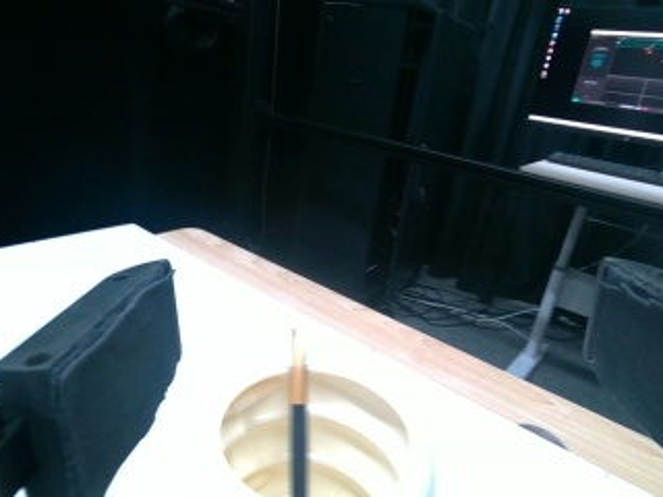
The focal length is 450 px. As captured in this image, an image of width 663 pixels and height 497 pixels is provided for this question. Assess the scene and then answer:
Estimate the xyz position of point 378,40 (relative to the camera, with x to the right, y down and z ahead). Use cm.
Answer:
(14.7, -65.5, 140.9)

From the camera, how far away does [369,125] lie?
4.950 feet

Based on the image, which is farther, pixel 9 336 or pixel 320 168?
pixel 320 168

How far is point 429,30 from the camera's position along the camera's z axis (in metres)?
1.506

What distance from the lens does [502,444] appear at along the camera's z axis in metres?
0.327

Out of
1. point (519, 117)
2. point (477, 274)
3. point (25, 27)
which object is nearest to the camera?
point (25, 27)

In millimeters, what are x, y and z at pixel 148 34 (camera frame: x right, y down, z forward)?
(-487, -570, 1200)

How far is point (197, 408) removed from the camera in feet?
1.050

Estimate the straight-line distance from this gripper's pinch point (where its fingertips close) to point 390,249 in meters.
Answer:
1.663

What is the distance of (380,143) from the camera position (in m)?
1.191

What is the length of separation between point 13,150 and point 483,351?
5.213 ft

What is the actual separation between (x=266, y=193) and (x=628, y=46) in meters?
1.263

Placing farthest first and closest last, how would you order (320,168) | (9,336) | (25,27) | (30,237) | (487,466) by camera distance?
(320,168), (30,237), (25,27), (9,336), (487,466)

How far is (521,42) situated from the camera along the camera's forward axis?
1.755m

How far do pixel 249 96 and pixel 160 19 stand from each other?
0.317 meters

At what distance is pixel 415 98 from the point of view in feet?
5.338

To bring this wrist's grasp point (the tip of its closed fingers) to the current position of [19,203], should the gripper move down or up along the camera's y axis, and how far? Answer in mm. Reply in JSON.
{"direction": "up", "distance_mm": 115}

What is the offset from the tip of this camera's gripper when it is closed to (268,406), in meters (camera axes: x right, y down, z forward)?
(-0.041, 0.067, 0.103)

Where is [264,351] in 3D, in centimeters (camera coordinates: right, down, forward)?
(-5.9, 9.0, 39.5)

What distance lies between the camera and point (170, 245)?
574 mm

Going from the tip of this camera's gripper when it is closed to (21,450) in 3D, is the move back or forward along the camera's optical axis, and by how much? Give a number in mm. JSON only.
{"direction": "back", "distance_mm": 56}

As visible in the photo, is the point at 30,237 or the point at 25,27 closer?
the point at 25,27

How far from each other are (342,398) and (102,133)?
3.962ft

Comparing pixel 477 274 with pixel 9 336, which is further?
pixel 477 274

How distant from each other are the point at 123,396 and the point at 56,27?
123.6cm

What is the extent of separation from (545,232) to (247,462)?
1.966 metres

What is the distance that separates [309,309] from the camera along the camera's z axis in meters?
0.502
